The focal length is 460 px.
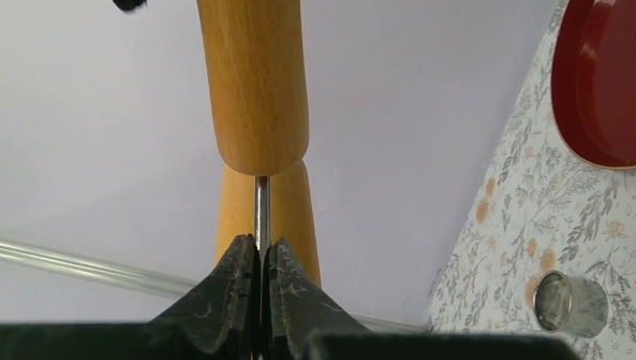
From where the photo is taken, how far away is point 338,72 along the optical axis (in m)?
0.704

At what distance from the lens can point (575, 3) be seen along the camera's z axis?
559 mm

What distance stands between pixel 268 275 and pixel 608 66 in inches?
20.93

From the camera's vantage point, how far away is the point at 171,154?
0.774m

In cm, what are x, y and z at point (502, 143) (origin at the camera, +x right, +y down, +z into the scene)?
(27.5, -5.5, 72.7)

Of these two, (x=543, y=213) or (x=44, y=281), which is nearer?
(x=543, y=213)

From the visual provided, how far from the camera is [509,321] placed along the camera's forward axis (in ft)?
1.972

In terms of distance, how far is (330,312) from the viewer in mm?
84

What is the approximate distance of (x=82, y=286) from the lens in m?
0.890

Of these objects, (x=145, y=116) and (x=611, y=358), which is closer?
(x=611, y=358)

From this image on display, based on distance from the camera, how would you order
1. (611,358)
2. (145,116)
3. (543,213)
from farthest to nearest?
(145,116), (543,213), (611,358)

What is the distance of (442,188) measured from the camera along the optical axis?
784 millimetres

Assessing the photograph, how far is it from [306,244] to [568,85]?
1.639 ft

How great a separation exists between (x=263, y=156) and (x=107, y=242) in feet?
2.772

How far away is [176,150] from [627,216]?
62.1 cm

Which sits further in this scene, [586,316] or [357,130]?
[357,130]

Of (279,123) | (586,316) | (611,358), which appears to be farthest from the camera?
(586,316)

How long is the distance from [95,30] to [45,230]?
423 millimetres

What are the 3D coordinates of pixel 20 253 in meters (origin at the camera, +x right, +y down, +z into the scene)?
(-0.612, 0.151, 0.885)

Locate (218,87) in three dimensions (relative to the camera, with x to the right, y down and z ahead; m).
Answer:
(-0.027, -0.025, 0.121)

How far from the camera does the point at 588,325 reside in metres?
0.454

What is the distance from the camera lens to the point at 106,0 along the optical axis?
66.9cm

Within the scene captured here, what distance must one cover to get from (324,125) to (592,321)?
436 mm
